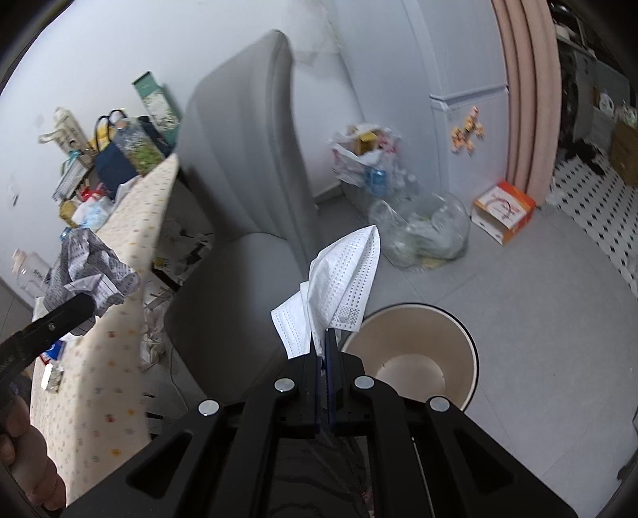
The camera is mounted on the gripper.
- the white face mask at pixel (343, 287) depth value: 14.0 cm
- measured depth of pixel (372, 157): 83.3 cm
- distance between the fridge at pixel (471, 100) and the orange box at pixel (505, 211): 47.7 cm
